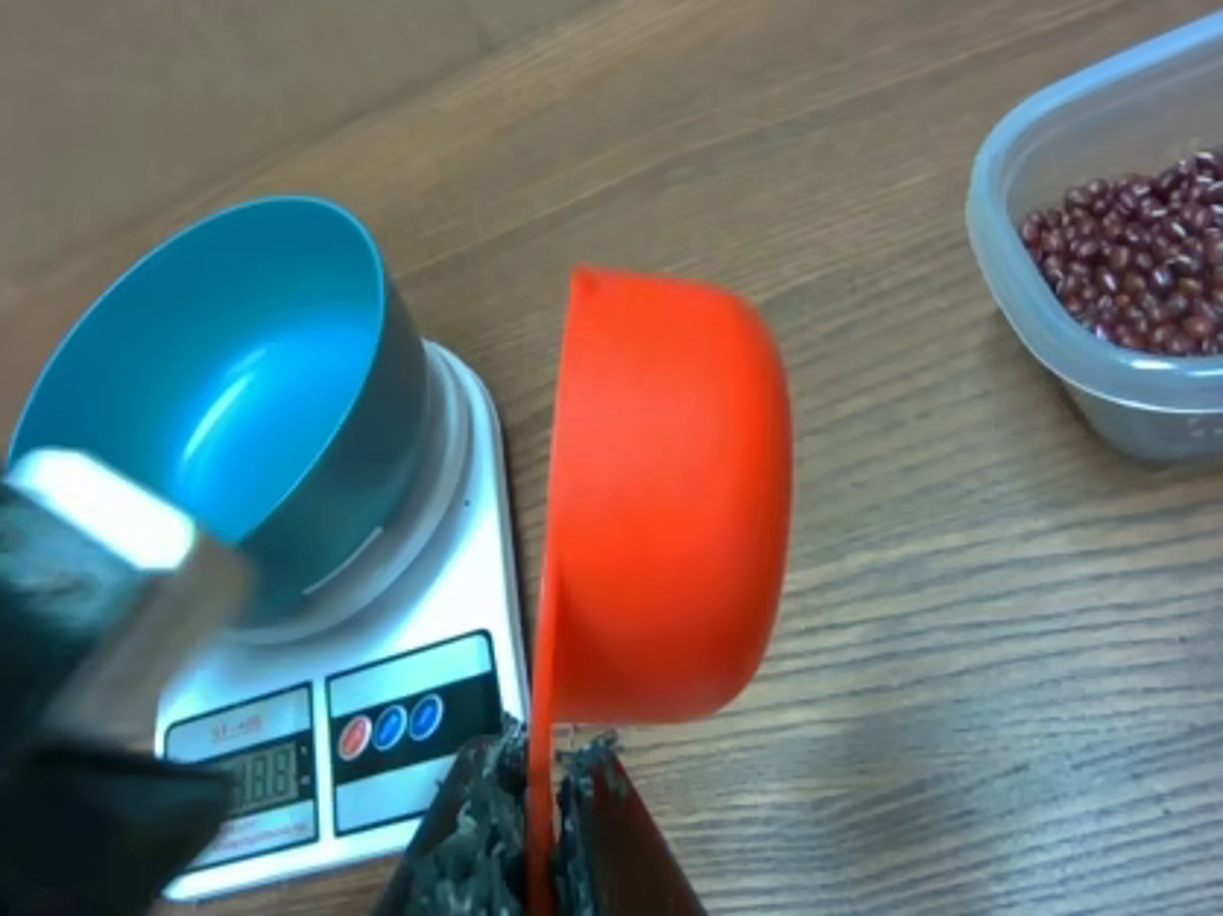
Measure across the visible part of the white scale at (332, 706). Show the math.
Actual span ≈ 17.7 cm
Opposite edges: (200, 896), (504, 492)
Span in the image = √((504 − 200)² + (896 − 492)²) = 506 px
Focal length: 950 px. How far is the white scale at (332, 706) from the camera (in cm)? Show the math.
Depth = focal length × actual span ÷ span in the image = 950 × 17.7 ÷ 506 = 33.2 cm
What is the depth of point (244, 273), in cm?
39.3
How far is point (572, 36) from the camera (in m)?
0.53
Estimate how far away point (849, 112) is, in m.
0.41
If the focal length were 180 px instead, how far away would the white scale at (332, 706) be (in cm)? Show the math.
Depth = focal length × actual span ÷ span in the image = 180 × 17.7 ÷ 506 = 6.3 cm
